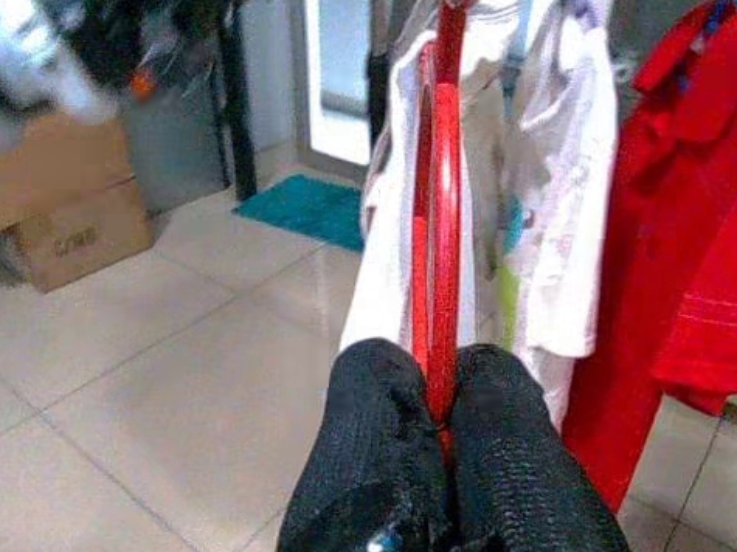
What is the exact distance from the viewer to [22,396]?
127.3 centimetres

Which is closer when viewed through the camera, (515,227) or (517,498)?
(517,498)

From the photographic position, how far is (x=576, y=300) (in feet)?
1.775

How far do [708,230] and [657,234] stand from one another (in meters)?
0.074

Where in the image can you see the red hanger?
(435, 174)

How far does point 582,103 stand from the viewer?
1.774ft

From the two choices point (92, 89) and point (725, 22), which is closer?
point (92, 89)

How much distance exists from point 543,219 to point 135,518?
835 mm

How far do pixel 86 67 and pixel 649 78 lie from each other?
1.816ft

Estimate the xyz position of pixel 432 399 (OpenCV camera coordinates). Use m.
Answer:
(0.008, 0.017, 0.083)

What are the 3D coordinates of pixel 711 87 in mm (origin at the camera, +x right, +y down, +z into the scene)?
(289, -159, 531)

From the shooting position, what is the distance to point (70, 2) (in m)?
0.184

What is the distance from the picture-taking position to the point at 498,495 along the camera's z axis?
0.062 metres

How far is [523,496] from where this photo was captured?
62mm

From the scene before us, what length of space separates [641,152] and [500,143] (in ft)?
0.517

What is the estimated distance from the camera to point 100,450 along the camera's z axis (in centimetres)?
114.5

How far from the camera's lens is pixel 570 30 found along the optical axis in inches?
24.70

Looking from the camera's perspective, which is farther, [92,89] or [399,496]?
[92,89]
